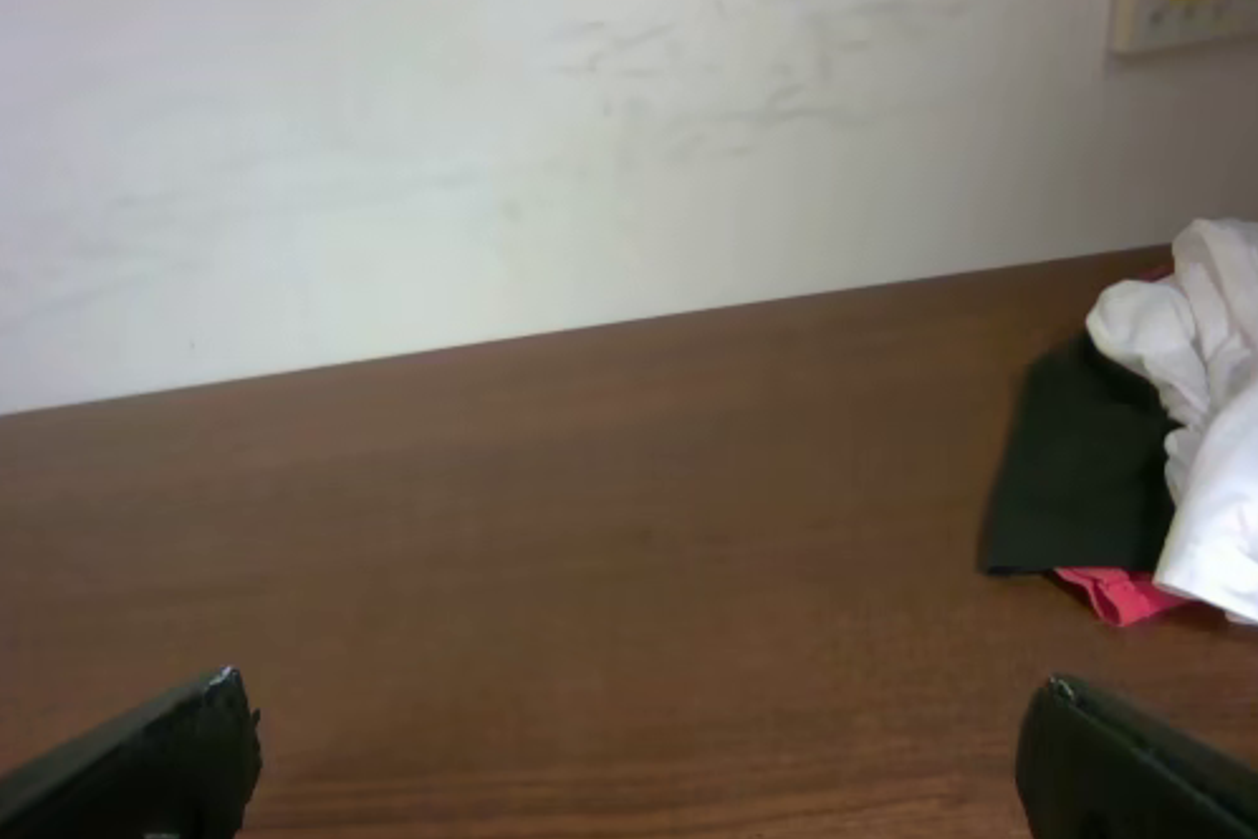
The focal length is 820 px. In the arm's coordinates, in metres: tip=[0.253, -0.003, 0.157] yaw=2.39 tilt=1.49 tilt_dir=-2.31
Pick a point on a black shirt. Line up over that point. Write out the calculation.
Black shirt: at (1087, 456)
Where the gripper would land: below the picture
Offset right in the picture ≈ 0.192 m
Offset up in the picture ≈ 0.267 m
Picture right, in the arm's axes = (cos(yaw), sin(yaw)) = (cos(2.39), sin(2.39)) = (-0.731, 0.683)
Picture up, in the arm's axes = (-sin(yaw), cos(yaw)) = (-0.683, -0.731)
Move = offset right × picture right + offset up × picture up = 0.192 × (-0.731, 0.683) + 0.267 × (-0.683, -0.731) = (-0.323, -0.064) m
Target = tip + move = (0.253, -0.003) + (-0.323, -0.064) = (-0.070, -0.067) m
Length of the move = √((-0.323)² + (-0.064)²) = 0.329 m
Lined up before the move (within 0.02 m)? 0.329 ≥ 0.02, so no
